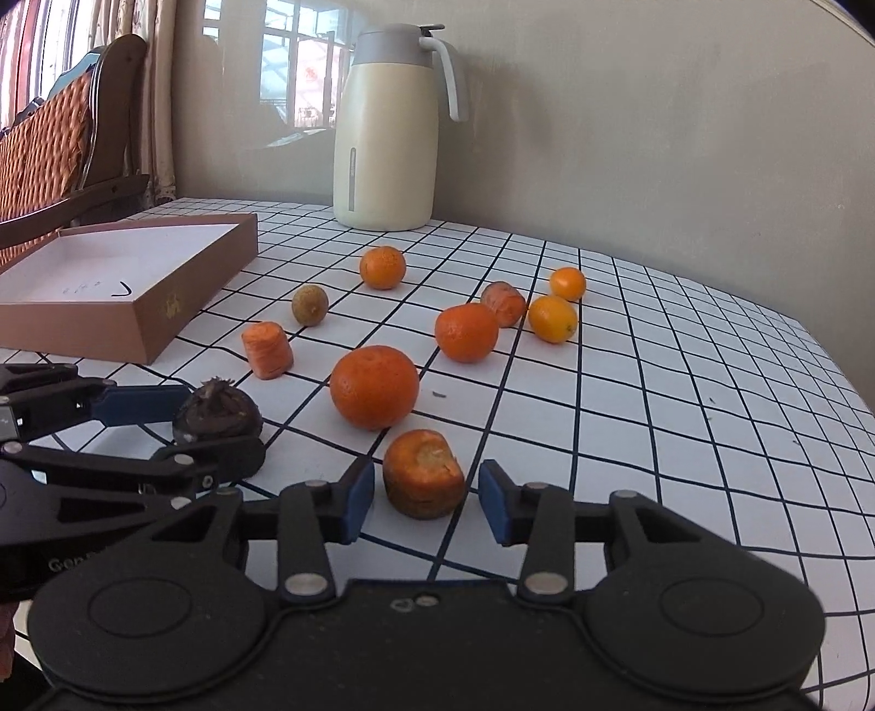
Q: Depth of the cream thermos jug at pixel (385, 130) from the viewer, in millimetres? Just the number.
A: 414
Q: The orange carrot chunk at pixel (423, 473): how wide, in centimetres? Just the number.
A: 3.0
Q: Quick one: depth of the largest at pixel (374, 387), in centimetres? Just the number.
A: 18.3
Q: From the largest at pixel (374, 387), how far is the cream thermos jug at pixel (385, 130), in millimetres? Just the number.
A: 369
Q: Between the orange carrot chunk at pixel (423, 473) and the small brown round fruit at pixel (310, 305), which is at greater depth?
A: small brown round fruit
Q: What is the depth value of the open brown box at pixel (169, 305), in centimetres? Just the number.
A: 24.1
